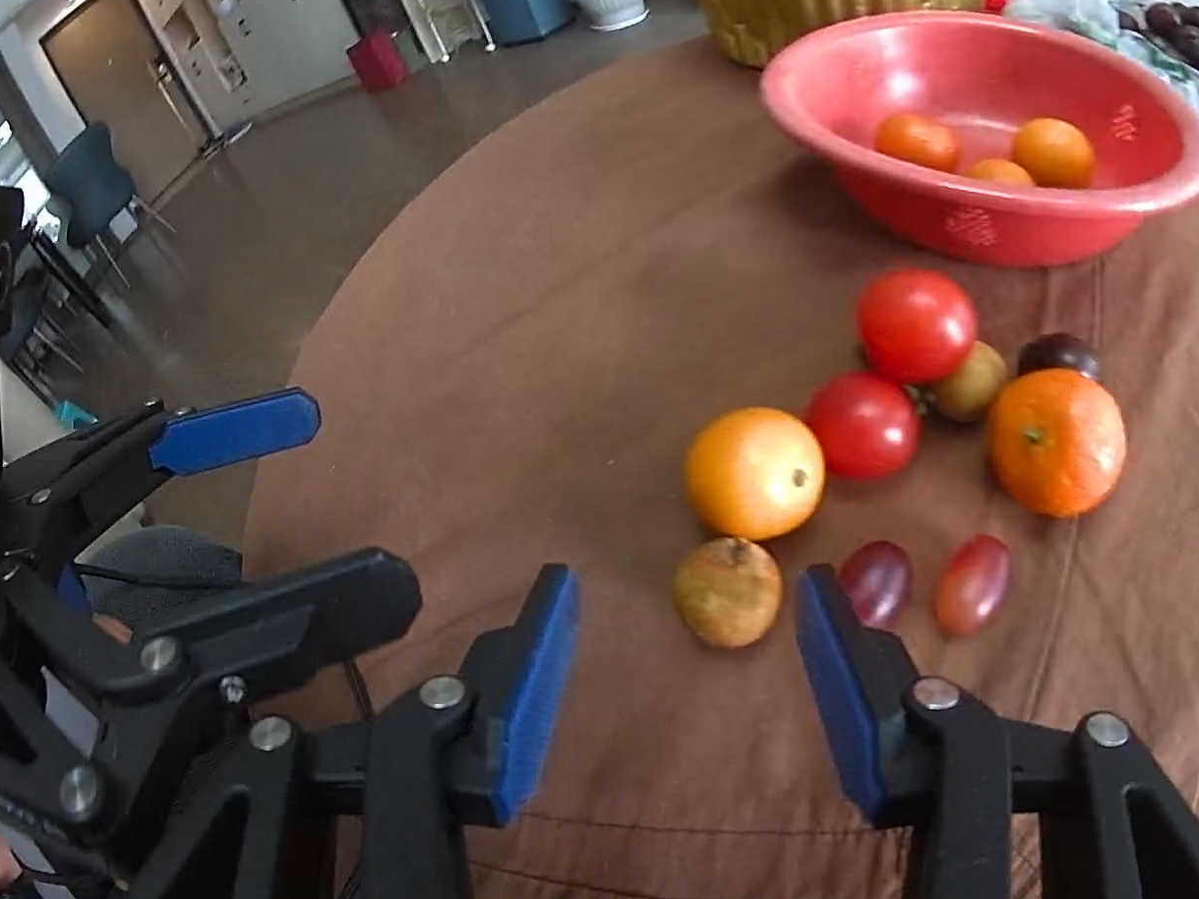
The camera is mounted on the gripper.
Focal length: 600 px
(1) How far would I have to move to get from the small russet fruit at (727, 589) to the red colander bowl at (984, 75) in a straight line? Measure in inches.
Solution: 11.5 in.
(2) Looking at the small russet fruit at (727, 589), how wide is it? Measure in inches.
Solution: 1.0 in.
(3) What's the camera's distance to the small russet fruit at (727, 589)? Measure in inches.
Solution: 5.4 in.
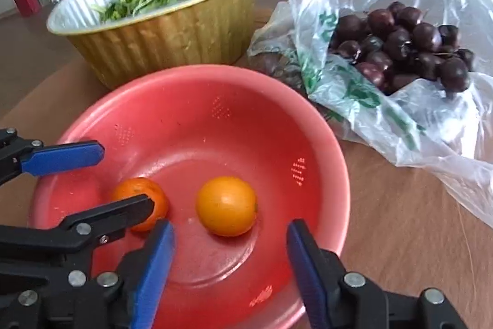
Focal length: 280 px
(4) How far would I have to move to get from the big orange at (227, 201) to the red bowl at (181, 128) in a straight line? Measure in inches.
Solution: 3.4 in.
(5) Looking at the big orange at (227, 201), how wide is it? Measure in inches.
Solution: 1.4 in.
(6) What's the camera's distance to the red bowl? Measure in inches.
Solution: 8.8 in.
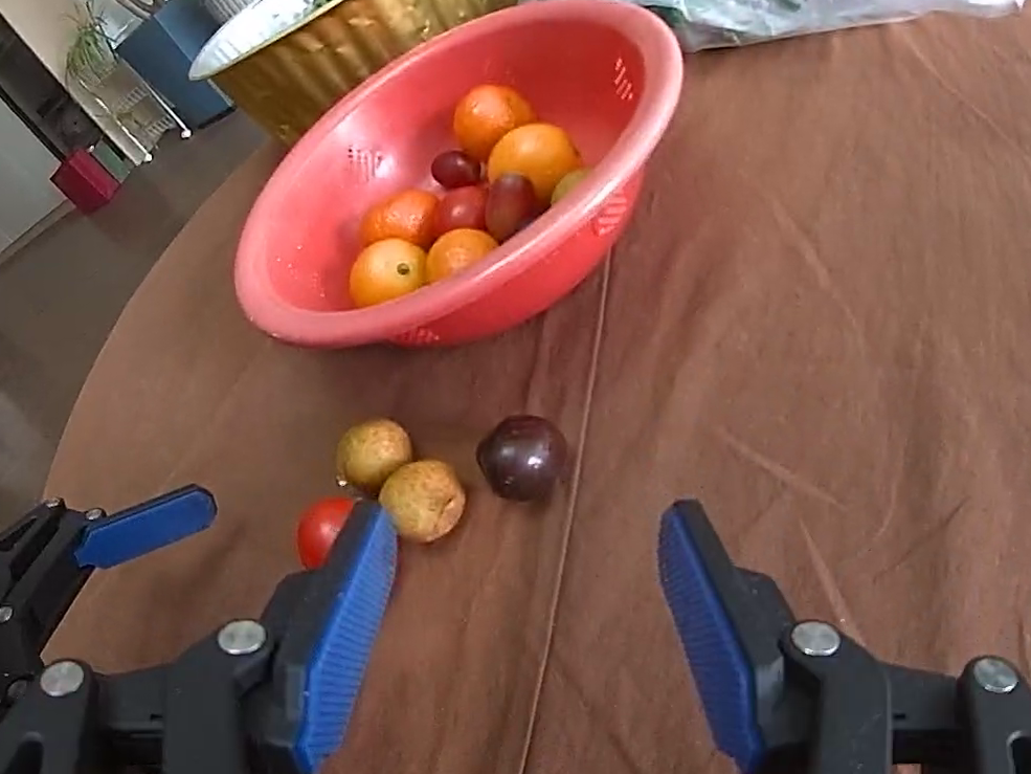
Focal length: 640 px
(7) How far would I have to move to get from the gold foil tub at (285, 63) to the red colander bowl at (599, 68) in a straight line? Measure in inches.
Solution: 7.1 in.
(8) Looking at the dark purple fruit at (522, 460), how wide is it? Measure in inches.
Solution: 1.0 in.
(9) What's the camera's distance to the red colander bowl? Measure in inches.
Solution: 10.1 in.
